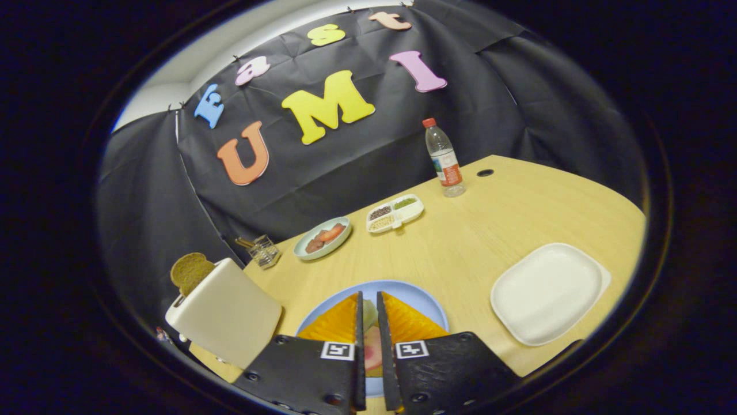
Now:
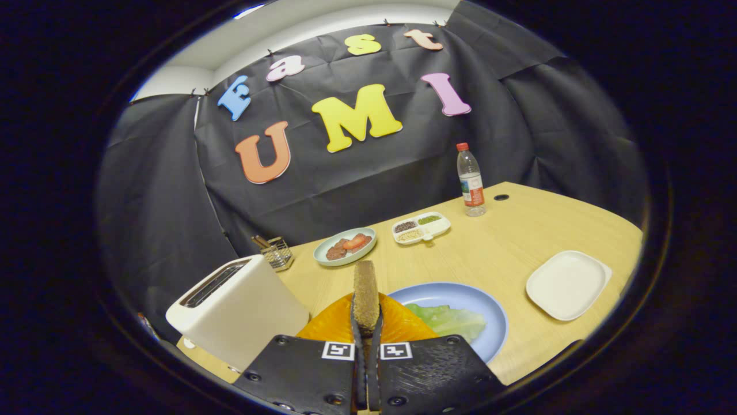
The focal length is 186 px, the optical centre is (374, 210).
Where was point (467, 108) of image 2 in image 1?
[443, 82]
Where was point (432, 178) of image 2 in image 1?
[412, 158]
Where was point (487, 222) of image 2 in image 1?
[463, 203]
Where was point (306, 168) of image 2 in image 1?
[284, 163]
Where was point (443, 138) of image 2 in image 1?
[420, 114]
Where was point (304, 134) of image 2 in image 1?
[279, 130]
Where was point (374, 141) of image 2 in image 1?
[348, 127]
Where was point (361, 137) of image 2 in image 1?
[334, 125]
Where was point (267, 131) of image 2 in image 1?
[243, 133]
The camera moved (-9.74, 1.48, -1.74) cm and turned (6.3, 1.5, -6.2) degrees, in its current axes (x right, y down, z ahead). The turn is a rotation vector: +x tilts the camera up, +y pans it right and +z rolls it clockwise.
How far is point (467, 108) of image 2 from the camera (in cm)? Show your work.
Same point in image 1: (443, 82)
Lens distortion: too large to triangulate
Estimated depth ≈ 71.2 cm
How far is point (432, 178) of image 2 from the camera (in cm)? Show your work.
Same point in image 1: (412, 158)
Lens distortion: too large to triangulate
Estimated depth ≈ 81.4 cm
